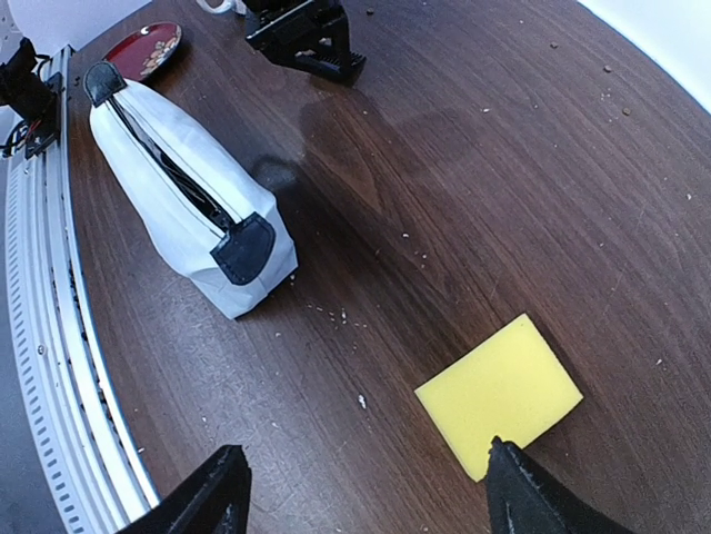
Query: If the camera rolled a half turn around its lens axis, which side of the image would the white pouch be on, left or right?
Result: Right
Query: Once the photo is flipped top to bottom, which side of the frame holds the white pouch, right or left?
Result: Left
